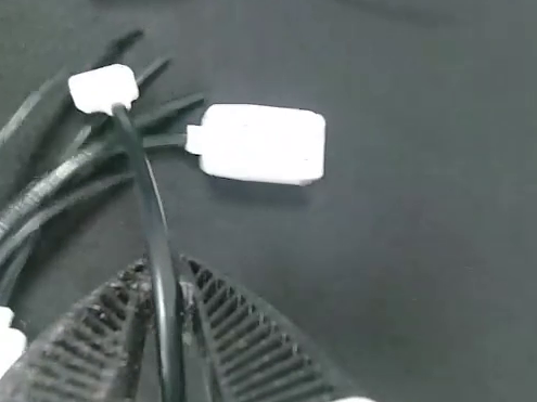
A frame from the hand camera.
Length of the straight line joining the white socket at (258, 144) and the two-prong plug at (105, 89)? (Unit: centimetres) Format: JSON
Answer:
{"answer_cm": 6.5}
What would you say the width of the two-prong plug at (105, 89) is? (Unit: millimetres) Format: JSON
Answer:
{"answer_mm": 26}
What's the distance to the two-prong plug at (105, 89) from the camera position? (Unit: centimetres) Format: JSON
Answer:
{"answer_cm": 18.9}
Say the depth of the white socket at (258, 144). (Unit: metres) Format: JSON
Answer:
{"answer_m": 0.205}
